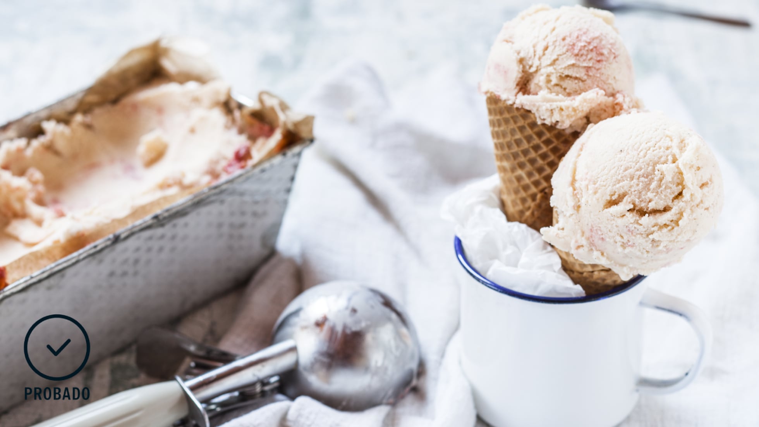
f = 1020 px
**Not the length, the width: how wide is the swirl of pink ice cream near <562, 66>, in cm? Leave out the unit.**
6.0

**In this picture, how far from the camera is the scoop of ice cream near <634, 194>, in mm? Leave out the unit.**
385

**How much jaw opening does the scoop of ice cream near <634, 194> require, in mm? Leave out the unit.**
60

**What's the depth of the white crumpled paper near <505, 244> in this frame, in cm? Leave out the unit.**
43.8

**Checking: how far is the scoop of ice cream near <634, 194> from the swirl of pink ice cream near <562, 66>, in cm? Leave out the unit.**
6.4

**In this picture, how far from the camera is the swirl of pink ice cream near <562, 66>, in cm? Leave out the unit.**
41.4

